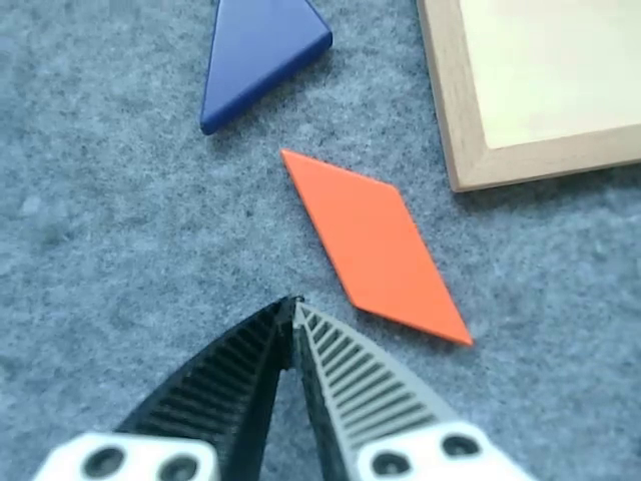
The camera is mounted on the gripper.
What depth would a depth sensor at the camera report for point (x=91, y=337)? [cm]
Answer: 13.5 cm.
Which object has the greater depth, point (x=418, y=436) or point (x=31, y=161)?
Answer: Point (x=31, y=161).
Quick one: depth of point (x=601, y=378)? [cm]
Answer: 12.8 cm.
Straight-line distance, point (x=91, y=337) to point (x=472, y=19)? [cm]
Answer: 14.5 cm.
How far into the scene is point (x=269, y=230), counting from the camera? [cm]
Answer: 13.3 cm.
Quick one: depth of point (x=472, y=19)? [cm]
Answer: 13.1 cm.
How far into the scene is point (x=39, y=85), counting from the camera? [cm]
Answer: 13.7 cm.
